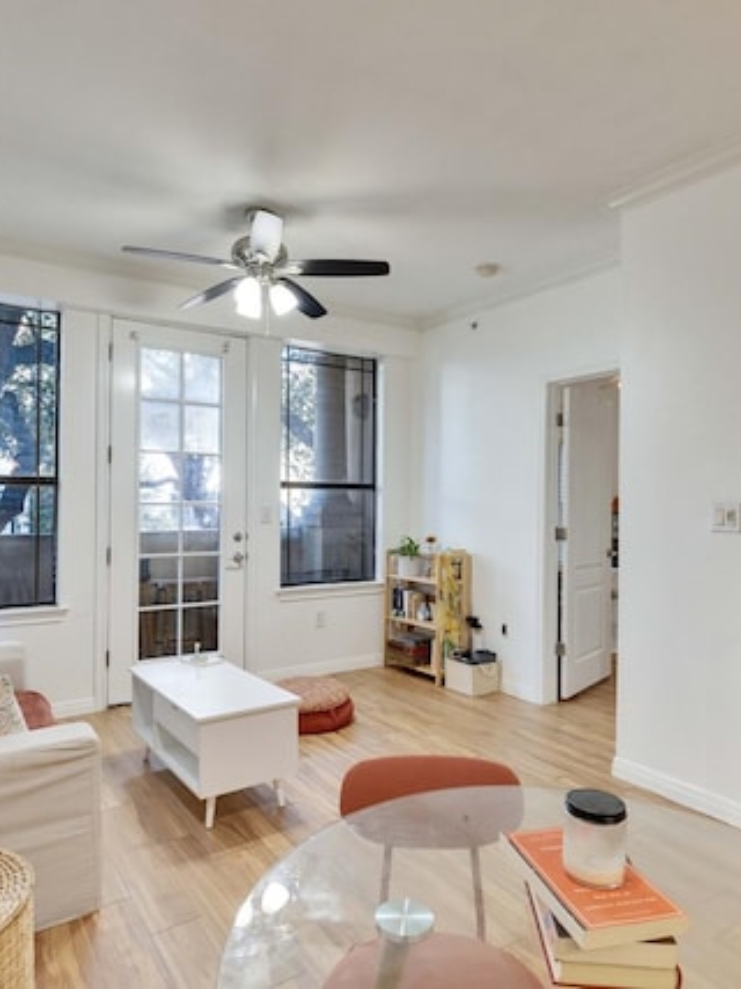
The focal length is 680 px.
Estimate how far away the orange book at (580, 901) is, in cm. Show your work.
Edges: (508, 836), (682, 934)
Real size: about 32.2 cm
Apparent size = sqrt((682 - 508)^2 + (934 - 836)^2) = 200 px
Depth = focal length * real size / apparent size = 680 * 32.2 / 200 = 109.5 cm
